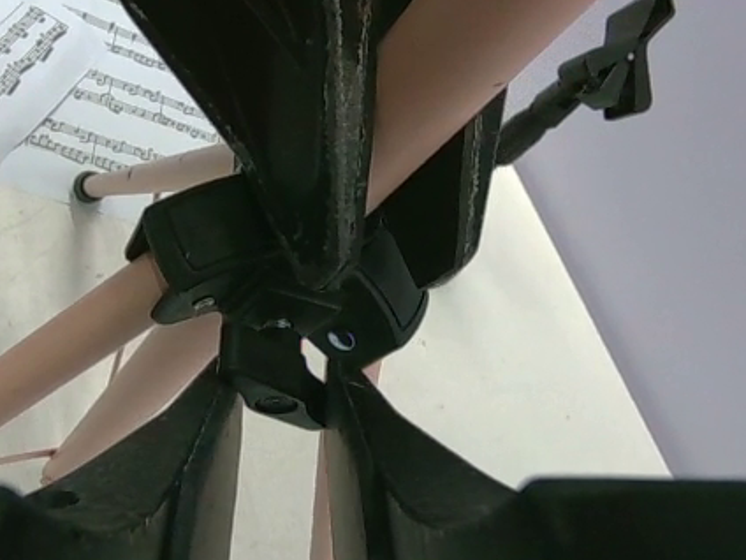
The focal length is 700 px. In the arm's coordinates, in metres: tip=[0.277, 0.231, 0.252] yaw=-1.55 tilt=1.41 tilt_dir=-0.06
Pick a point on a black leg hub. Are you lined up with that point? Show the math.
Black leg hub: at (266, 293)
Spot straight below the gripper: (282, 375)
Offset right in the picture ~ -0.013 m
Offset up in the picture ~ 0.007 m
Picture right, in the arm's axes = (cos(yaw), sin(yaw)) = (cos(-1.55), sin(-1.55)) = (0.021, -1.000)
Picture up, in the arm's axes = (-sin(yaw), cos(yaw)) = (1.000, 0.021)
Move = offset right * picture right + offset up * picture up = -0.013 * (0.021, -1.000) + 0.007 * (1.000, 0.021) = (0.007, 0.013) m
Goal = tip + move = (0.277, 0.231) + (0.007, 0.013) = (0.284, 0.244) m
Length of the move = sqrt(0.007**2 + 0.013**2) = 0.015 m
Lined up (within 0.02 m)? 0.015 < 0.02, so yes
